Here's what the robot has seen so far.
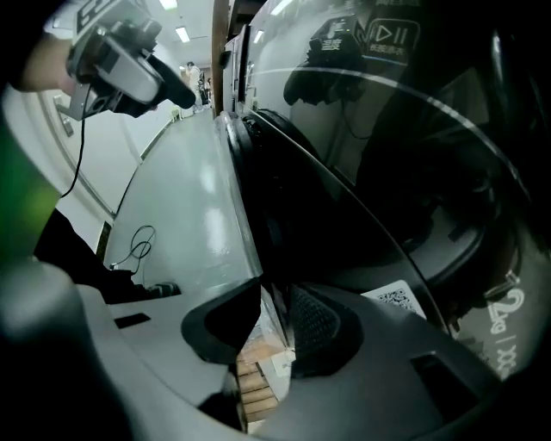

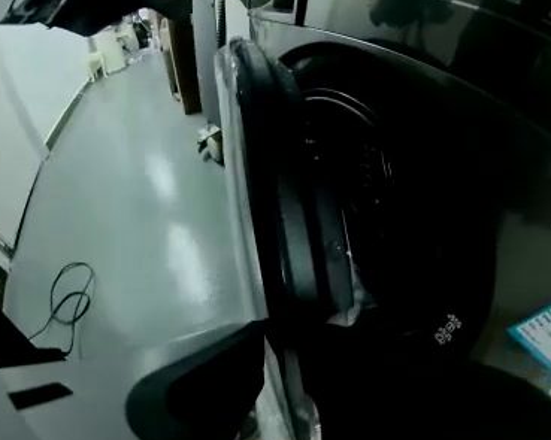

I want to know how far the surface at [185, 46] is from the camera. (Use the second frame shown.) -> It's 124.8 cm away.
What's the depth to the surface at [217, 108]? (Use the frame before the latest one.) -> Somewhere near 113.9 cm.
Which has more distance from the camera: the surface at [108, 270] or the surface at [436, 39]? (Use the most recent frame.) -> The surface at [108, 270] is further away.
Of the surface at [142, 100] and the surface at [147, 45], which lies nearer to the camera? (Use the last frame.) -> That's the surface at [142, 100].
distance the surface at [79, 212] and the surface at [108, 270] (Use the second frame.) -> Somewhere around 45.1 cm.
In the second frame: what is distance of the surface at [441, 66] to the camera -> The surface at [441, 66] sits about 10.2 cm away.
